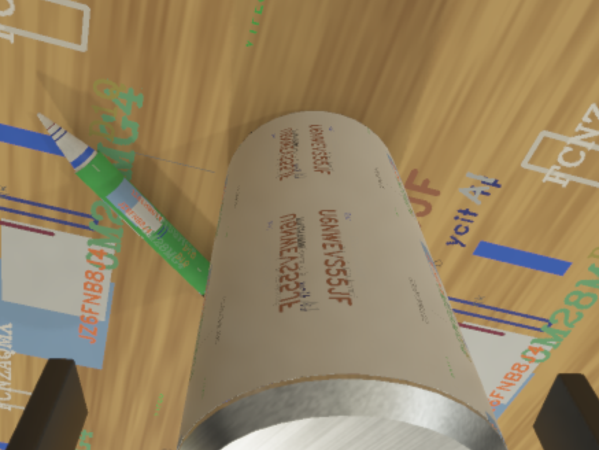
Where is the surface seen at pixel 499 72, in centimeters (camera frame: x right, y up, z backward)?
(6.9, 5.3, -17.9)

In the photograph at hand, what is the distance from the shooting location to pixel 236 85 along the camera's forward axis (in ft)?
0.583

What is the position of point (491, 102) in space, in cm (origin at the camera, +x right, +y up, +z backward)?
(6.8, 4.4, -18.5)

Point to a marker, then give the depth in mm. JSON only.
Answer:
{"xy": [132, 206], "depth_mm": 192}

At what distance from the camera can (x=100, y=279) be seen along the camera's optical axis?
0.747 ft

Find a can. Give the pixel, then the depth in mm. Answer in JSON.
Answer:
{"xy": [331, 347], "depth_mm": 92}

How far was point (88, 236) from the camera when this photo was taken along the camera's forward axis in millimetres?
214

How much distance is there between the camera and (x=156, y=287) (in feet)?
0.759

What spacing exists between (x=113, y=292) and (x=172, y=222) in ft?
0.166

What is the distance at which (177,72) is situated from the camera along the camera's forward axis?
6.85 inches

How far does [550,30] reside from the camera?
0.171m

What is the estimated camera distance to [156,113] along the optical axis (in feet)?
0.599

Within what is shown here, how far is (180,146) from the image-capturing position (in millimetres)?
191
